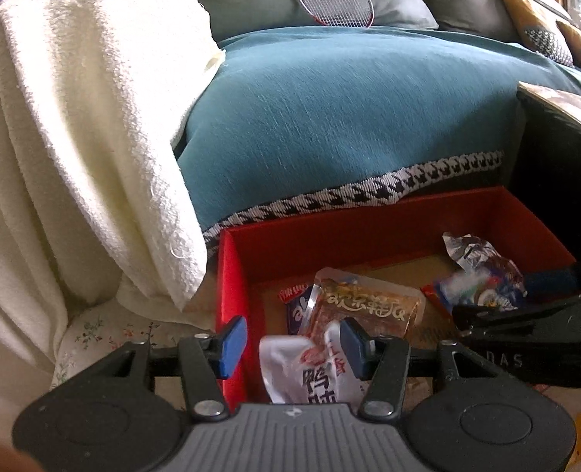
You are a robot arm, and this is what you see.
How far is the teal sofa cover @ (349, 122) away from the crumpled white packet @ (310, 374)? A rough figure will do. Spell it out.
Answer:
seventeen centimetres
Find the depth of the cream blanket @ (78, 141). A rough figure will do. Spell it out.
Answer:
fourteen centimetres
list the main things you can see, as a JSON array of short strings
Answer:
["red open box", "crumpled wrappers", "teal fabric with patterned trim", "cream fabric", "black gripper", "cushions"]
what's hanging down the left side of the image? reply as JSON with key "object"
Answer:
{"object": "cream fleecy blanket"}
Along the viewing direction, how far away is the spot at (218, 239)? A rough figure will do. Spell it out.
Answer:
twenty-three centimetres
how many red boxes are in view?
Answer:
one
